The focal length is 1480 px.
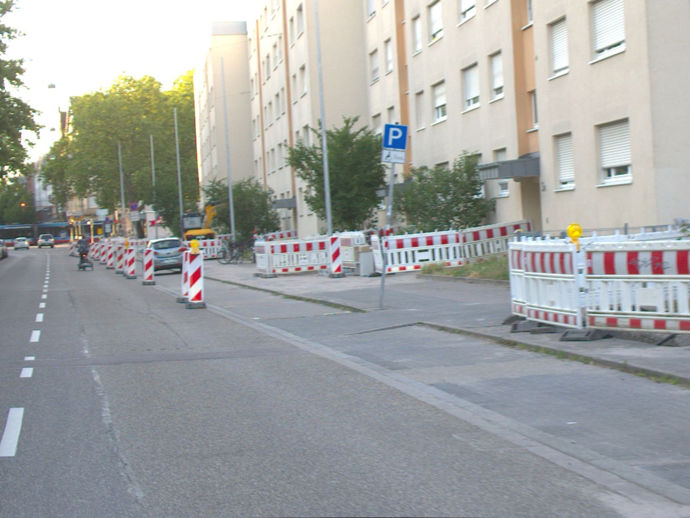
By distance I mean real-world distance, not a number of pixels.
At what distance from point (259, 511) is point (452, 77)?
43.1 meters

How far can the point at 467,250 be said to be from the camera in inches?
1565

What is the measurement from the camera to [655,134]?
1188 inches

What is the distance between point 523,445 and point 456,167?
33.6 meters

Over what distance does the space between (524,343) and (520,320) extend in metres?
4.25

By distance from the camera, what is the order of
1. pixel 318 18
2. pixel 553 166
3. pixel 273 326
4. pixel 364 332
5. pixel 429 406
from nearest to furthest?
1. pixel 429 406
2. pixel 364 332
3. pixel 273 326
4. pixel 553 166
5. pixel 318 18

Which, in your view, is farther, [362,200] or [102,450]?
[362,200]

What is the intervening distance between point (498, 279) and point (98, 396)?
1840cm

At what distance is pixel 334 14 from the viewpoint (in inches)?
2608

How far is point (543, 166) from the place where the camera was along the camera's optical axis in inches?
1497

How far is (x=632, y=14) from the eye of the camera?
31.7 m

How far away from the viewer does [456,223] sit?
43.1 meters

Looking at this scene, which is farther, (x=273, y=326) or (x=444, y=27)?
(x=444, y=27)

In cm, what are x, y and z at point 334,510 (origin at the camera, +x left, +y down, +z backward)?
(6, 139, -821)

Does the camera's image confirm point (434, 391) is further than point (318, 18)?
No

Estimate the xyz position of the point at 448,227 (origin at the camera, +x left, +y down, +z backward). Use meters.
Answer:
(-3.04, -0.92, -43.17)

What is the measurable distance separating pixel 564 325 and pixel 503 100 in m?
26.1

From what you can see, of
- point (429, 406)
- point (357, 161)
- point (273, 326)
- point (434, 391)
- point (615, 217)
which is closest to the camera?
point (429, 406)

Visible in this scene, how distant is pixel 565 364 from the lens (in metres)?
15.4

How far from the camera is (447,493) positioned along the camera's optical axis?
8.67 metres

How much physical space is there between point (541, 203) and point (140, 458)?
1210 inches

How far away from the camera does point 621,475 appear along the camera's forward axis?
9.02 metres

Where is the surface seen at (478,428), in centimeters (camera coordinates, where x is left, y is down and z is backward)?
(-101, 128, -1120)
